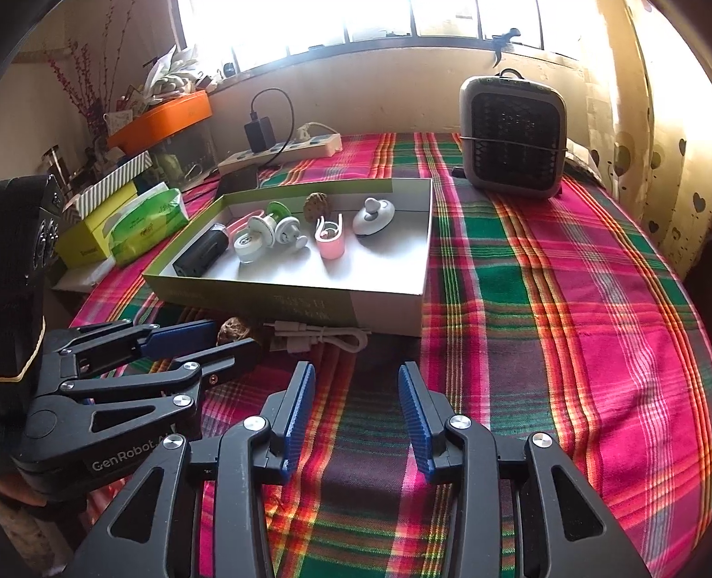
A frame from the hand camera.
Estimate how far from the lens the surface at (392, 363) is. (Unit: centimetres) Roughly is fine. 15
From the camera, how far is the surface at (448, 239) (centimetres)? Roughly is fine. 22
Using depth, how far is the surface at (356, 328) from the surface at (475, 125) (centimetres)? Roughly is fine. 24
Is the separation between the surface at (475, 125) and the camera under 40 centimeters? yes
